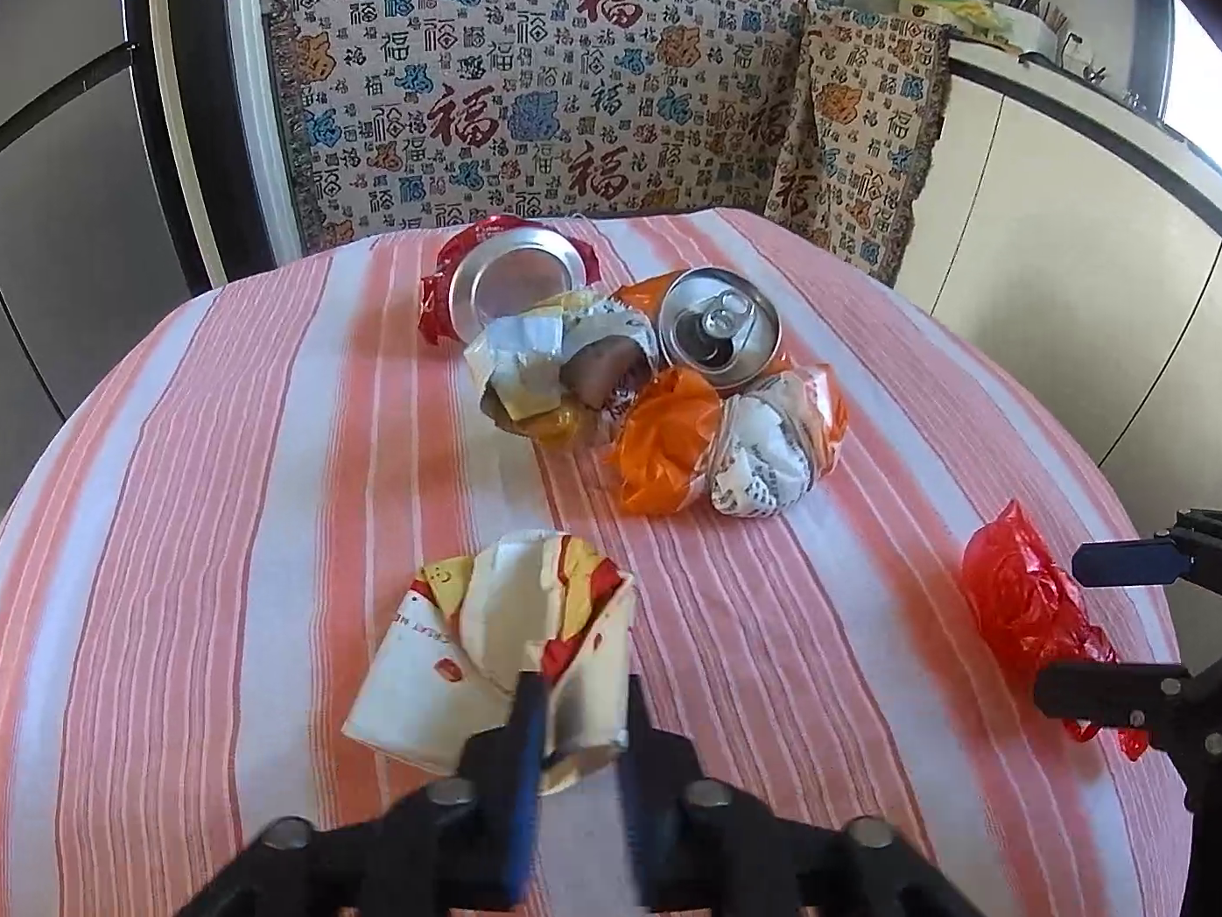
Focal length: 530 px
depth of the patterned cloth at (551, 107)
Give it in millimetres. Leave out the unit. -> 698
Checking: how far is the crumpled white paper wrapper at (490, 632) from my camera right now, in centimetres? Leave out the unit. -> 14.2
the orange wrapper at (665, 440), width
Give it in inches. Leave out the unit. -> 1.2
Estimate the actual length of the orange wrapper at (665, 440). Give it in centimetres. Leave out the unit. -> 5.2
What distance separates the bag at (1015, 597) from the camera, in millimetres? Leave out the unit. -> 134
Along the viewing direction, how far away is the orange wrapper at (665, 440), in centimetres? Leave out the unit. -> 17.4
